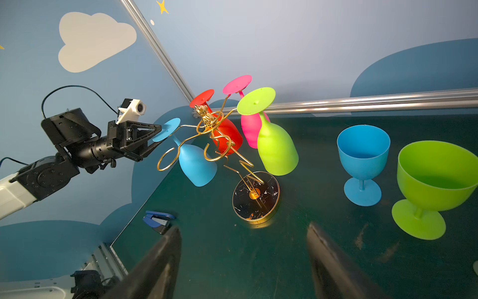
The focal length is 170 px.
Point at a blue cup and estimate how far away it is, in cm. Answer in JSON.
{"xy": [362, 141], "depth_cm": 35.7}
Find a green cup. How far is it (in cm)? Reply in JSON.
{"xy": [437, 171], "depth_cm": 28.0}
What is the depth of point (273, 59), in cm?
59.4
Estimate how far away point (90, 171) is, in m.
0.38
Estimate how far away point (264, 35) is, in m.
0.55
